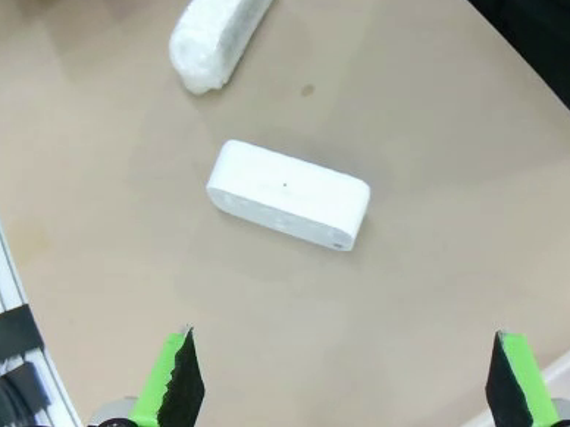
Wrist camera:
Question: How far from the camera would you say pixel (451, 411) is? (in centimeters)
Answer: 43.0 cm

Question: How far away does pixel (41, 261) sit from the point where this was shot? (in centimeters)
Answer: 49.7 cm

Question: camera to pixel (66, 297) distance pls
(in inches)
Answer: 19.0 in

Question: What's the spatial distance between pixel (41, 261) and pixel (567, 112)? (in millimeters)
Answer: 586 mm

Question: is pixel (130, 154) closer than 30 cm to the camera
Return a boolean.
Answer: false

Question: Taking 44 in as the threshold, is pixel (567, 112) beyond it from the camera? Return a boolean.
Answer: false

